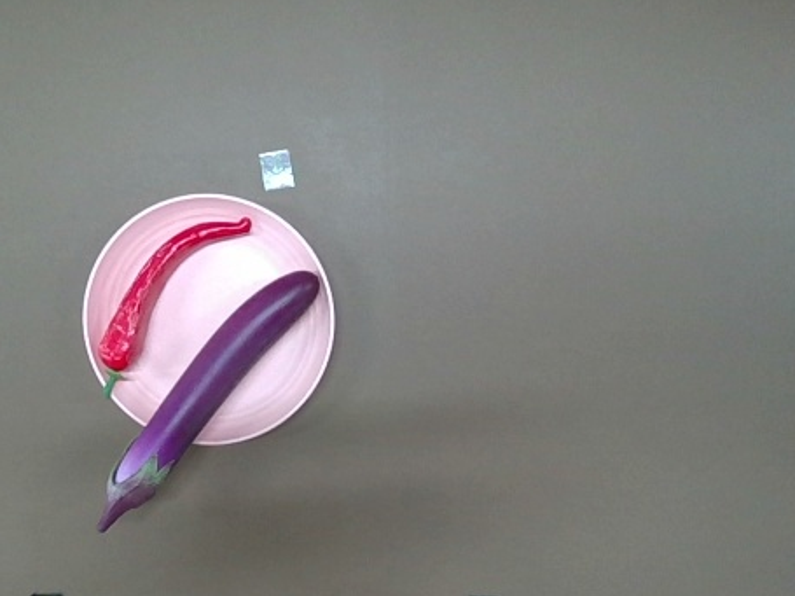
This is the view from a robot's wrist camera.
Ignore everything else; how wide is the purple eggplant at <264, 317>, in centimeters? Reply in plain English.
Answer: The real-world width of the purple eggplant at <264, 317> is close to 3.7 centimeters.
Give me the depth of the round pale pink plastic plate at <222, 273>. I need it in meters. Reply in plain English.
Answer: The round pale pink plastic plate at <222, 273> lies at roughly 0.544 meters from the camera.
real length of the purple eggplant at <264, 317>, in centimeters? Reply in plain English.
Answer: From one end to the other, the purple eggplant at <264, 317> is roughly 23.2 centimeters.
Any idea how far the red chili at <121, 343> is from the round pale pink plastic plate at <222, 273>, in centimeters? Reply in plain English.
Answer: The actual distance between the red chili at <121, 343> and the round pale pink plastic plate at <222, 273> is close to 9.7 centimeters.
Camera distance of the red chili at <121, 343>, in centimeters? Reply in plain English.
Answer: The red chili at <121, 343> lies at roughly 52.3 centimeters from the camera.
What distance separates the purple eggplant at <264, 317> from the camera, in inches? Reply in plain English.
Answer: The camera sees the purple eggplant at <264, 317> at a depth of 20.1 inches.
